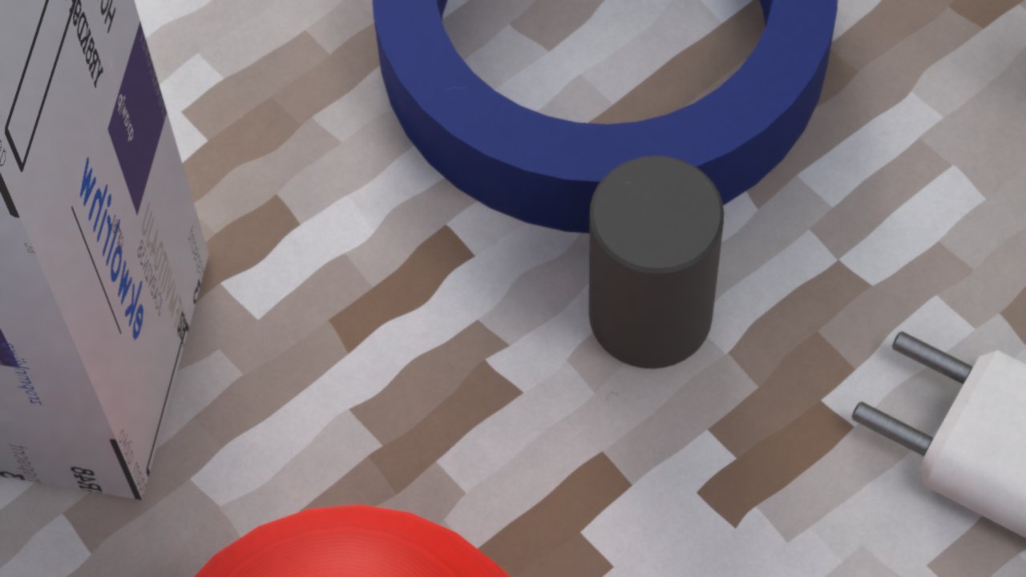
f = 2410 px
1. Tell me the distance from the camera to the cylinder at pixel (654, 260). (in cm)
48.2 cm
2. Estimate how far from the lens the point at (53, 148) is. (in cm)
41.0 cm
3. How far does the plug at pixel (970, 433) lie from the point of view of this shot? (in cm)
49.8 cm
